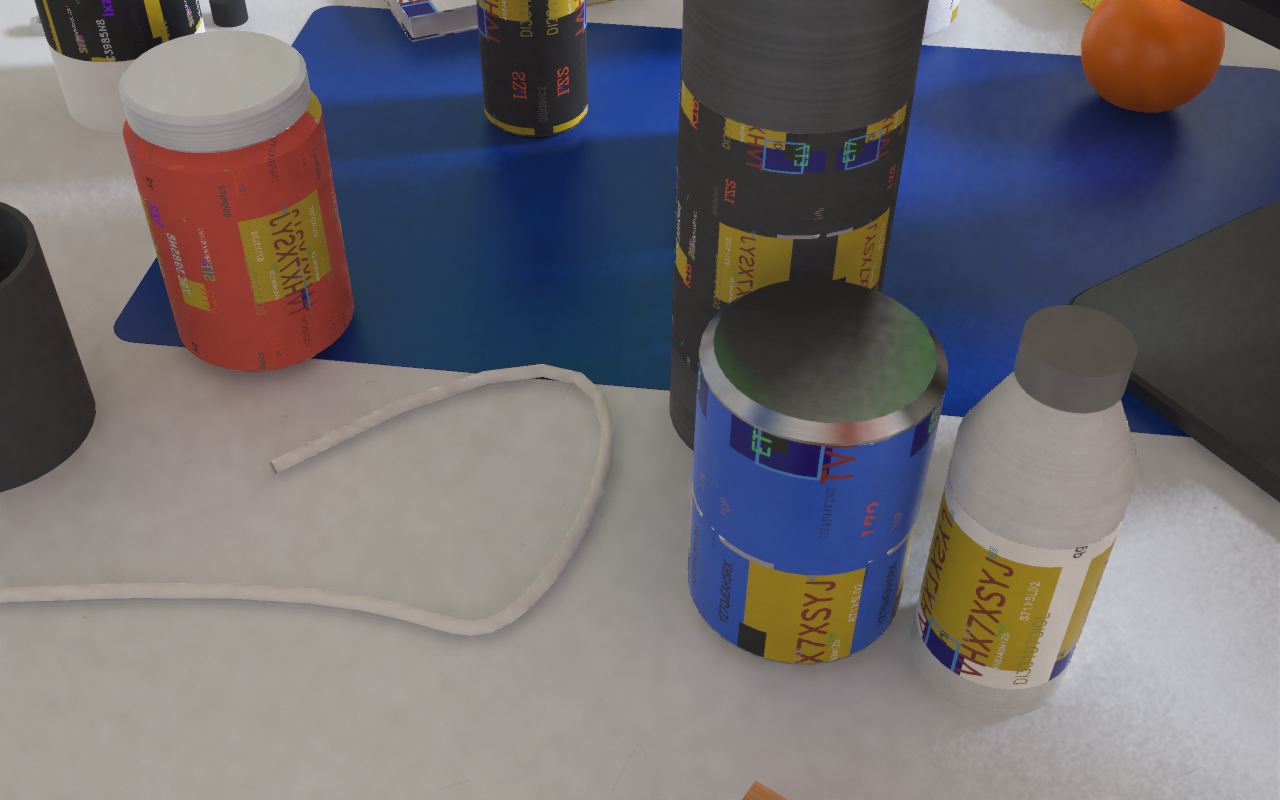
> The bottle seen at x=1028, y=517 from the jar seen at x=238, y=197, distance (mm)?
299 millimetres
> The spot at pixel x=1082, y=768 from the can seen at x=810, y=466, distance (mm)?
137 millimetres
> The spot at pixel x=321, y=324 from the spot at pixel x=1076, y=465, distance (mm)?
311 millimetres
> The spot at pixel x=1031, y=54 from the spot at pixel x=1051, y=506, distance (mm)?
457 millimetres
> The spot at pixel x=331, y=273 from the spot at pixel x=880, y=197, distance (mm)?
226 millimetres
